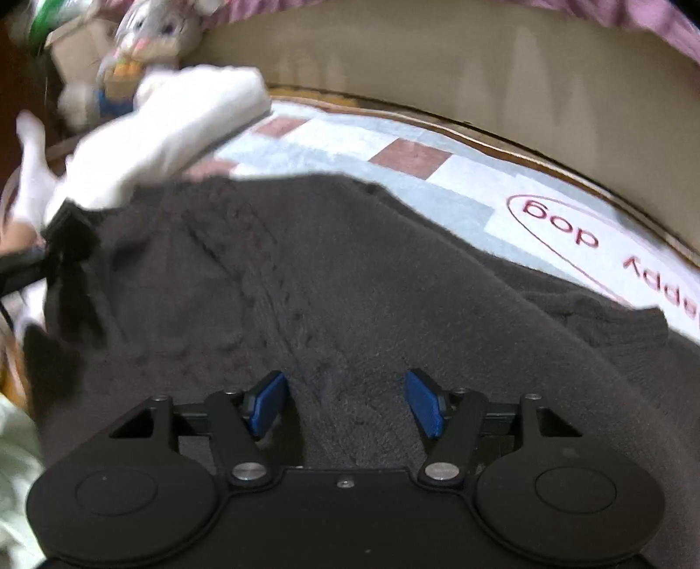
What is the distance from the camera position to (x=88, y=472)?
0.148 ft

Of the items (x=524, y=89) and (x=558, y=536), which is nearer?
(x=558, y=536)

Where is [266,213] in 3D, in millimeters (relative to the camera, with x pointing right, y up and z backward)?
(-55, 64, -211)

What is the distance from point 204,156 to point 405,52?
0.303m

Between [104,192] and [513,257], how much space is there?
44.1cm

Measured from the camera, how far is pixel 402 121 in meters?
0.376

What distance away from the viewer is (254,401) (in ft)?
0.322

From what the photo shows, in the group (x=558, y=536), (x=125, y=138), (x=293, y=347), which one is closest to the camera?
(x=558, y=536)

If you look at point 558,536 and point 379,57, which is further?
point 379,57

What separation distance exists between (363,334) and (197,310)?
98mm

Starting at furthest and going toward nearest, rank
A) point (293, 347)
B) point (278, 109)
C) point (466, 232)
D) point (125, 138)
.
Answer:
point (278, 109), point (125, 138), point (466, 232), point (293, 347)

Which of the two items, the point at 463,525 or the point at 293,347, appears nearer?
the point at 463,525

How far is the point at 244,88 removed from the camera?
381 millimetres

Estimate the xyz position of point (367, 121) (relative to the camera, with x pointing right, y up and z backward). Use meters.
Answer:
(0.027, 0.246, -0.381)

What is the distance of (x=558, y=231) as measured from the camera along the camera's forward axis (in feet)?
0.802

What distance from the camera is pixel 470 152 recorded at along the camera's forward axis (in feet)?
1.052

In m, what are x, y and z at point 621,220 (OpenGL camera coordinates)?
(0.289, 0.093, -0.245)

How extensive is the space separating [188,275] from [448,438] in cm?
18.4

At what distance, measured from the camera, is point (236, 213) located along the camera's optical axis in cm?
21.7

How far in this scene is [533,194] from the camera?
274 mm

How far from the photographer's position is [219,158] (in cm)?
37.8

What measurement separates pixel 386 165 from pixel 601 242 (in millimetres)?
230

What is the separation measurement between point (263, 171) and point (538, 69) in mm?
336
